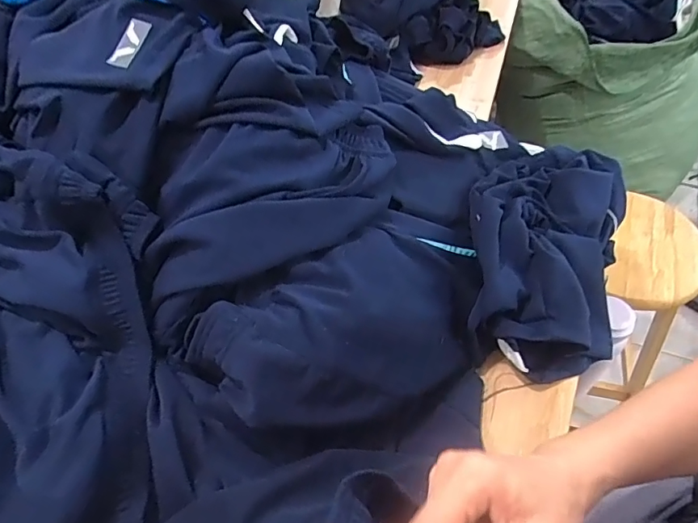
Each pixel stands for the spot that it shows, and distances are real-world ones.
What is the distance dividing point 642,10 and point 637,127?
383 millimetres

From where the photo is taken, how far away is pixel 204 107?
495mm

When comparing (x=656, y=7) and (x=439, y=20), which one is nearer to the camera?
(x=439, y=20)

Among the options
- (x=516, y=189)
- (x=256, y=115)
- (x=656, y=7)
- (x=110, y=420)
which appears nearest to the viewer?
(x=110, y=420)

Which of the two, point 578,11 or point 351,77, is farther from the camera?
point 578,11

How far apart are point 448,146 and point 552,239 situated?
0.178 meters

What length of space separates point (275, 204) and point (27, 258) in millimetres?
235

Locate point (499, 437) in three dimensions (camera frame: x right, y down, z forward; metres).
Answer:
(0.156, 0.182, 0.486)

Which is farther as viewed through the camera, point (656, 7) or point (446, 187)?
point (656, 7)

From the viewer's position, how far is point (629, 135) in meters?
1.466

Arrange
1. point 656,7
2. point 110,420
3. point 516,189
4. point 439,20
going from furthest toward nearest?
1. point 656,7
2. point 439,20
3. point 516,189
4. point 110,420

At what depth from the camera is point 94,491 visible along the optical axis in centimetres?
42.7

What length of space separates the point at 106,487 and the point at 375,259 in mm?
317

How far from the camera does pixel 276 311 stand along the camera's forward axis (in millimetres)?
447

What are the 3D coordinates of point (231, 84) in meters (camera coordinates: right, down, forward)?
(-0.116, -0.177, 0.489)

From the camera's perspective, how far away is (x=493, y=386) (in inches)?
20.57

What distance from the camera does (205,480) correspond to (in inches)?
17.01

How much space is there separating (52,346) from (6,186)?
16.4 centimetres

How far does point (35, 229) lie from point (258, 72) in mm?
257

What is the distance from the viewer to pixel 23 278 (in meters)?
0.465

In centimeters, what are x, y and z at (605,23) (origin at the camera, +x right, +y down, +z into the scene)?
(65.8, -61.0, 119.2)

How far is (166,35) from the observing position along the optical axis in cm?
50.6

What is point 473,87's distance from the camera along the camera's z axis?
0.997 m
